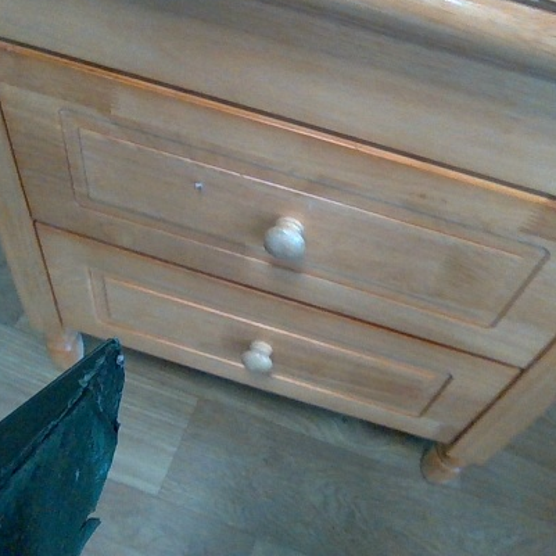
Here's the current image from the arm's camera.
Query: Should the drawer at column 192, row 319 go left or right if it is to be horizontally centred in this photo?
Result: right
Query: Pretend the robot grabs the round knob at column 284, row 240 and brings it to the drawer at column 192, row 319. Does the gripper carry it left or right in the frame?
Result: left
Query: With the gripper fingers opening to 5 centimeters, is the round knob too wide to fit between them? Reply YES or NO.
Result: NO
